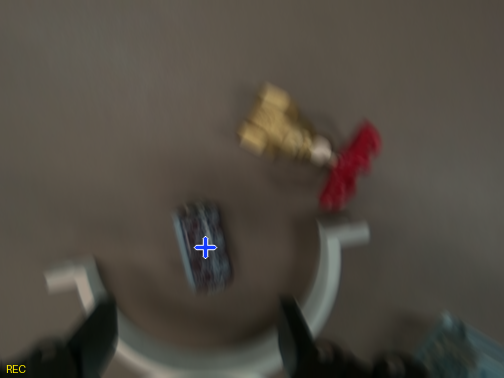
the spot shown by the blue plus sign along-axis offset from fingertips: 4.4 cm
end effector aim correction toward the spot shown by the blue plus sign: right by 0.2 cm, up by 2.6 cm
